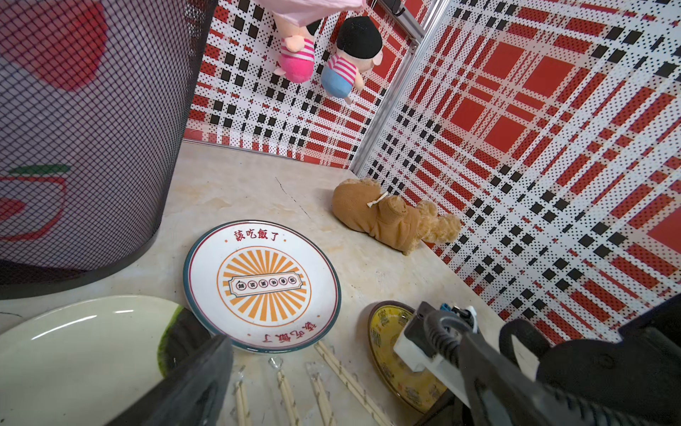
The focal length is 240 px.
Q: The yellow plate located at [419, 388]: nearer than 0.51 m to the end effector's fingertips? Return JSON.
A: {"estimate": true}
